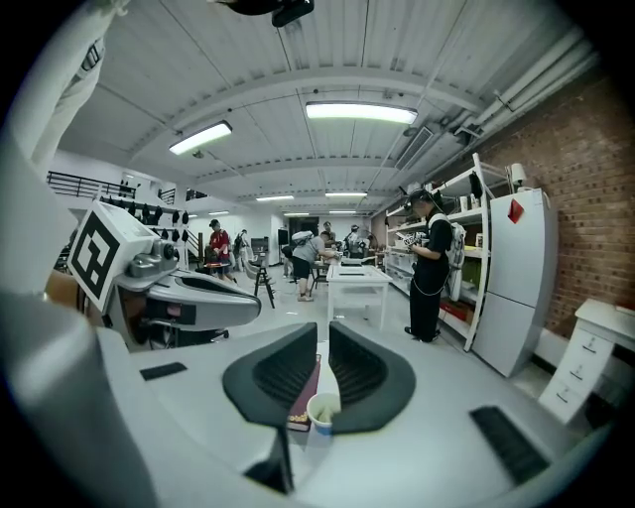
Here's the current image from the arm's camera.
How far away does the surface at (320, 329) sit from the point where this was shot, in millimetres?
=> 1788 millimetres.
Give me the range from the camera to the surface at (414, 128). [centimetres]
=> 136.2 centimetres.
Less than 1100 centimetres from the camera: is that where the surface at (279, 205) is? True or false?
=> True.
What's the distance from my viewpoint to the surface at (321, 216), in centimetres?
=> 463.5 centimetres.
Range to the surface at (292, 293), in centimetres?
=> 308.2 centimetres.
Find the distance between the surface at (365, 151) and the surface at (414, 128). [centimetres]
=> 129.9 centimetres.
